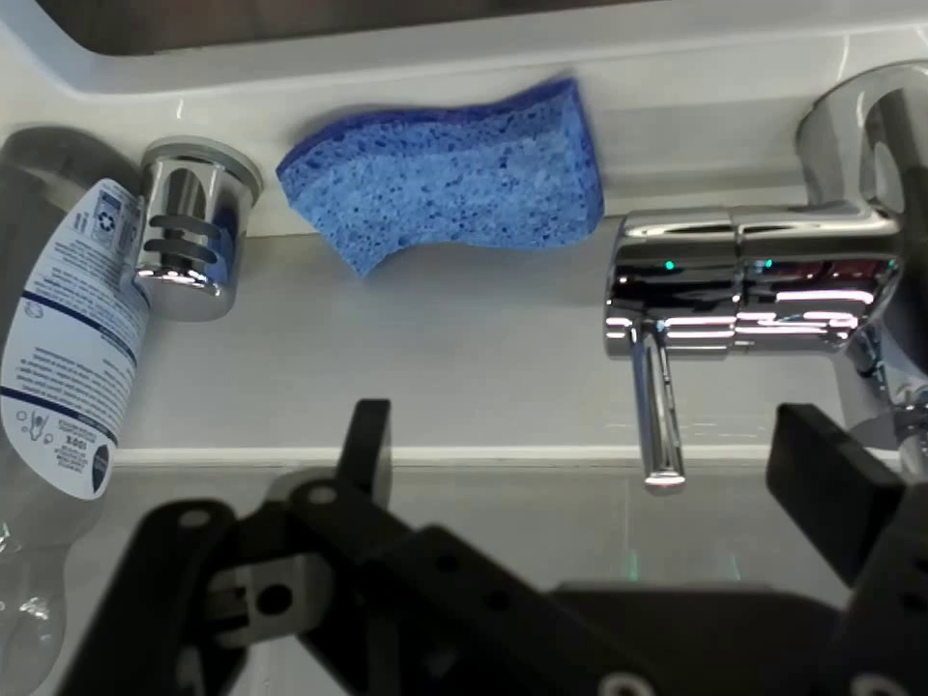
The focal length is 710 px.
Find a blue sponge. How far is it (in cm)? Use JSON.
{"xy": [449, 179], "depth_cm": 25.5}
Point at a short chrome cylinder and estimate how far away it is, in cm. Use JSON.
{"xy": [193, 232], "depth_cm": 25.9}
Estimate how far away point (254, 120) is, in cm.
25.6
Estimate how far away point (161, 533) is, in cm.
10.3
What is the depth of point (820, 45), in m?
0.217
